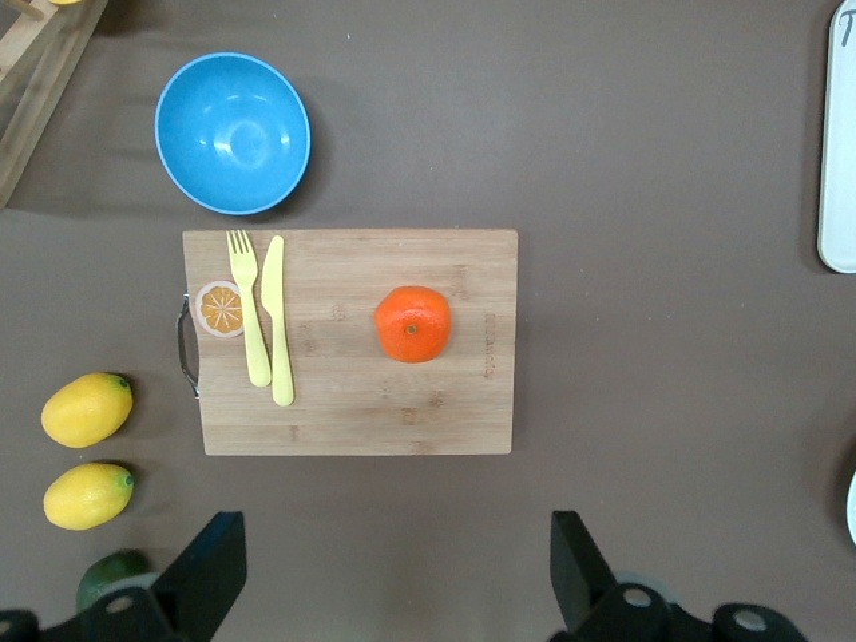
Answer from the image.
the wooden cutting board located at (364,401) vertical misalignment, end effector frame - down: 5 cm
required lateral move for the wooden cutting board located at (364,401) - left
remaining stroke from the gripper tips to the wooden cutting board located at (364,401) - 37 cm
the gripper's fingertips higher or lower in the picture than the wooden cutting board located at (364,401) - lower
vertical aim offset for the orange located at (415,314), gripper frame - up: 5 cm
